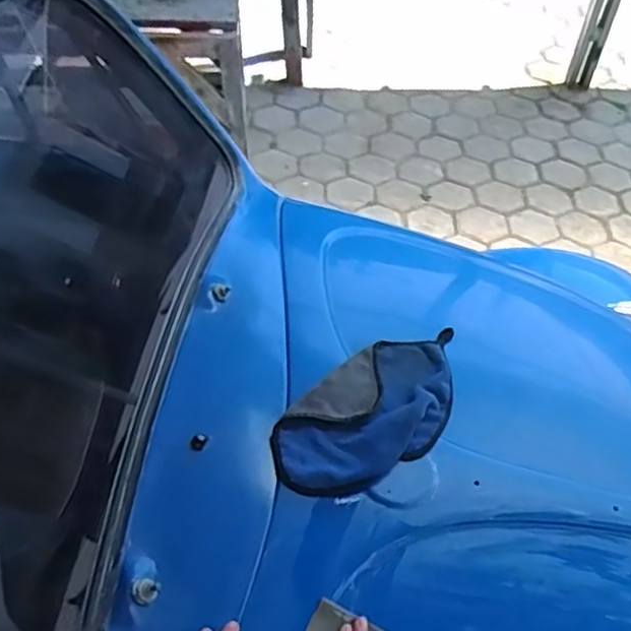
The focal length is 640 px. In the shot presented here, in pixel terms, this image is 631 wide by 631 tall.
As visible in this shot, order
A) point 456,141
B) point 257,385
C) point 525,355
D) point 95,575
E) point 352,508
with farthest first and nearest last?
point 456,141, point 525,355, point 257,385, point 352,508, point 95,575

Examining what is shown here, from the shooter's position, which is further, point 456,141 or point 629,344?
point 456,141

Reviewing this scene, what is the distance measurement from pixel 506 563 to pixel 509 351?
1.086ft

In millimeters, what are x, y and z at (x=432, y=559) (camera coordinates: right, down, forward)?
(128, 266, 659)

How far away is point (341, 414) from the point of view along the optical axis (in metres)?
0.741

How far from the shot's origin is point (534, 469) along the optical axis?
0.751m

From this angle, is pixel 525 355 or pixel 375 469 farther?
pixel 525 355

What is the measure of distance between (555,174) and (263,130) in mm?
1185

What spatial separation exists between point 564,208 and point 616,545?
201.2 cm

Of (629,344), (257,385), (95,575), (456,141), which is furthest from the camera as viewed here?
(456,141)

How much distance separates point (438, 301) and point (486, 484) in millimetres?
325

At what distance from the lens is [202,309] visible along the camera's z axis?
838mm

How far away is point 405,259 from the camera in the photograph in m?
1.019

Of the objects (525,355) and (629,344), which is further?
(629,344)

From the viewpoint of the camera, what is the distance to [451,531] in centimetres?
68.0

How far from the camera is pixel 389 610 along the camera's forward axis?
0.625 metres

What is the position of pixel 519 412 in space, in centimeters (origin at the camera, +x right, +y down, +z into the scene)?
(26.7, 12.6, 80.5)

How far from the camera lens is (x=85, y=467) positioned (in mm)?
1213

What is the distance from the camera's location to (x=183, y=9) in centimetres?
229.8

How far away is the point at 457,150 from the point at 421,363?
2062mm

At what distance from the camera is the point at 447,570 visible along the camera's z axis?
655 millimetres

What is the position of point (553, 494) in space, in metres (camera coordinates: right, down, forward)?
(0.287, 0.215, 0.728)

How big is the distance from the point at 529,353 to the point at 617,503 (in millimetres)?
253
